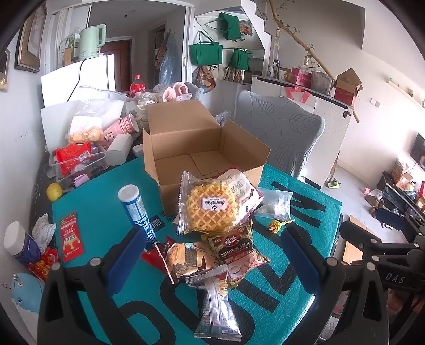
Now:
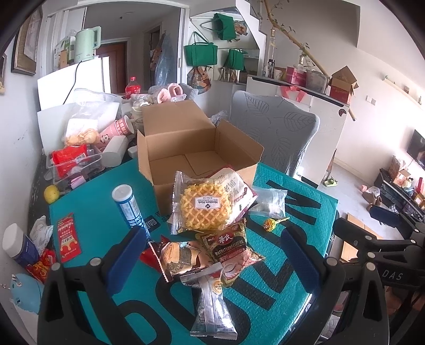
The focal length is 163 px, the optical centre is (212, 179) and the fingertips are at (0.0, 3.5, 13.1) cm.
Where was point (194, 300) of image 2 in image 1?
[199, 302]
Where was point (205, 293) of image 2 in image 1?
[211, 295]
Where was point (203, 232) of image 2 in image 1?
[209, 233]
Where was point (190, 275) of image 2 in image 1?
[195, 276]
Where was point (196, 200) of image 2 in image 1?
[202, 201]
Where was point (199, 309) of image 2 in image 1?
[204, 310]
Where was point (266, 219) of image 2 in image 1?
[271, 221]
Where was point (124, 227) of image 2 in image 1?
[129, 227]
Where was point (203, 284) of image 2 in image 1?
[208, 286]
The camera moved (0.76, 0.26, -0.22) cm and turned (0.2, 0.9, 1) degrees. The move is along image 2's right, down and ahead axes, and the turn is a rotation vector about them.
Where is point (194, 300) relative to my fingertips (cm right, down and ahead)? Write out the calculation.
Match in image 1: (199, 302)
Lens distortion: too large to triangulate
Estimated depth ≈ 20.5 cm
Right of the camera ≈ -2.7 cm
Down from the camera ≈ 19.2 cm
Offset = (right, down, depth) − fingertips = (-2.7, 19.2, 20.5) − (0.0, 3.5, 13.1) = (-2.7, 15.7, 7.4) cm
Would the fingertips close on that exact spot? no
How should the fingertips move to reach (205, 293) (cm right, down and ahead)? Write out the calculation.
Match in image 1: (211, 295)
Lens distortion: too large to triangulate
Estimated depth ≈ 17.7 cm
Right of the camera ≈ -0.8 cm
Down from the camera ≈ 15.1 cm
Offset = (right, down, depth) − fingertips = (-0.8, 15.1, 17.7) − (0.0, 3.5, 13.1) = (-0.8, 11.6, 4.6) cm
Would the fingertips close on that exact spot? no
